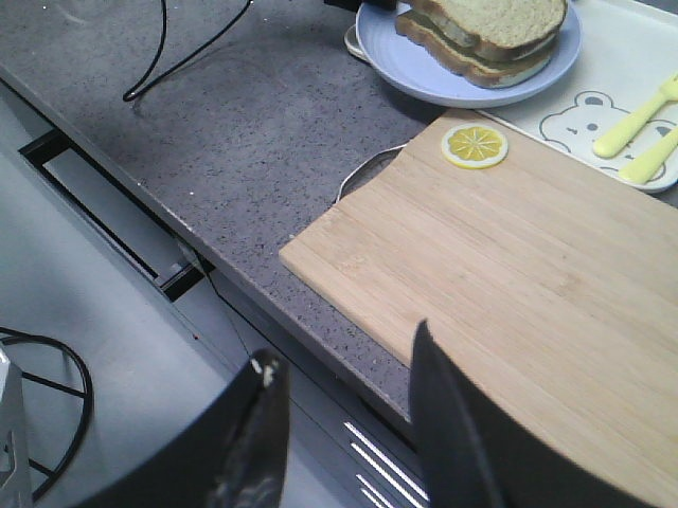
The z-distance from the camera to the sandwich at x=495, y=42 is 48.5 centimeters.
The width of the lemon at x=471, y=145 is 5.8 centimeters.
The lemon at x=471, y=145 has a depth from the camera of 46.7 centimeters.
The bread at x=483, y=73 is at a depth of 50.4 centimeters.
